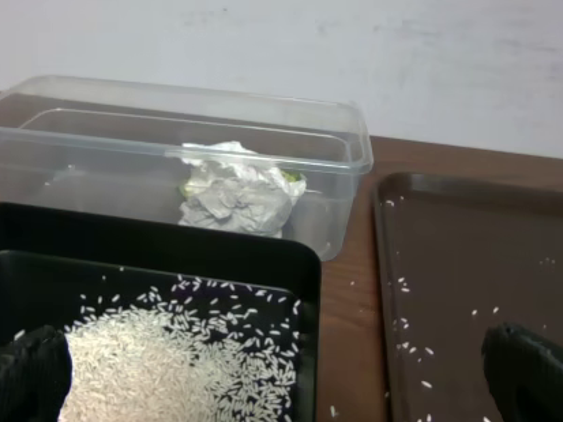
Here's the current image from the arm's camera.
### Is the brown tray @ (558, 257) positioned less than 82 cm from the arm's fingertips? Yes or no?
Yes.

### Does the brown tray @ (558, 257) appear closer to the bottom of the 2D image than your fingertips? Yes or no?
No.

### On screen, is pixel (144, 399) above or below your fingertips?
Below.

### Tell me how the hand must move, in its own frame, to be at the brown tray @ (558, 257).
Right by 25.7 cm, then down by 15.7 cm, then forward by 26.2 cm.

